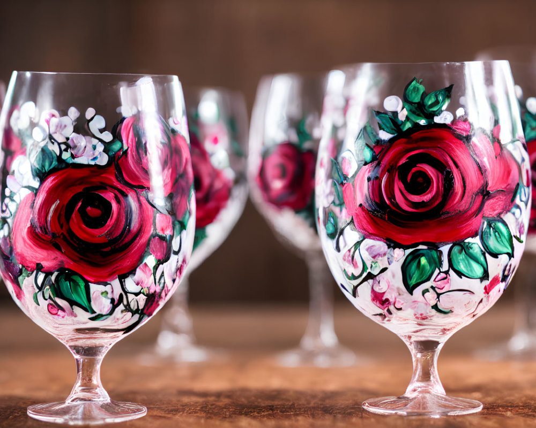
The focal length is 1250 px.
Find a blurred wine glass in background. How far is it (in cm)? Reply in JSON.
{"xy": [295, 198], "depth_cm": 77.6}
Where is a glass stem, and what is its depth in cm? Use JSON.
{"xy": [320, 304], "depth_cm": 82.4}
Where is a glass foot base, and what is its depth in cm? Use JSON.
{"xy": [423, 406], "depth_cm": 58.1}
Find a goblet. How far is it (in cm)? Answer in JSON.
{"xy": [423, 205], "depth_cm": 55.9}
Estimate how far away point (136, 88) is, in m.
0.570
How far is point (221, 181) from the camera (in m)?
0.776
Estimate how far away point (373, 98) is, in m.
0.571
